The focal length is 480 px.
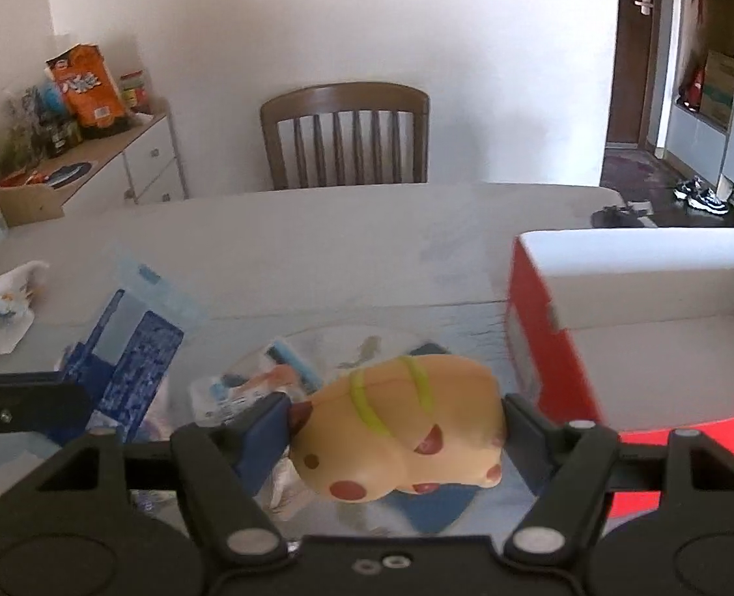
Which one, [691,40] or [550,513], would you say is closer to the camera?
[550,513]

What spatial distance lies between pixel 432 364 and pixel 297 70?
1273mm

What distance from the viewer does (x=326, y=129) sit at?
1.311 metres

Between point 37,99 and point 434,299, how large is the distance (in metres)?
1.257

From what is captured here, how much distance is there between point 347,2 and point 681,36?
2456 millimetres

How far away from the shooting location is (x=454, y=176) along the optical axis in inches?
55.51

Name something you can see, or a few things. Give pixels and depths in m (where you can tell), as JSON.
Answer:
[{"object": "wooden chair", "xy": [346, 137], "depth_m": 1.323}, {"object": "yellow squishy animal toy", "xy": [402, 422], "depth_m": 0.137}, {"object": "packet", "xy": [129, 359], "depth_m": 0.184}, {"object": "glass-topped table", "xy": [342, 248]}, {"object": "shoebox", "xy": [669, 344], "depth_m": 0.413}]

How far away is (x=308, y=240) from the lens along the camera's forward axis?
0.621 m

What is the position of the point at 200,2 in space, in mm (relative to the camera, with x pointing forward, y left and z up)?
(1085, 466, 792)

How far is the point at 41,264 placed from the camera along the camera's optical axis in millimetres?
539

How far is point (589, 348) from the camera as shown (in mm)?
423

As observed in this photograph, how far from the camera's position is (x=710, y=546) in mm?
45

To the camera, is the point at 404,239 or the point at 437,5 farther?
the point at 437,5

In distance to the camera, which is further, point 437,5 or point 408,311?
point 437,5

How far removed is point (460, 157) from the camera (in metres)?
1.374

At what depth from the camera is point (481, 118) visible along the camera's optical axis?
4.272ft

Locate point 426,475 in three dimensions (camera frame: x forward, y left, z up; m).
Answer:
(0.138, -0.017, -0.053)

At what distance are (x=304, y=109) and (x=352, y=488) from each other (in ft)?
4.078
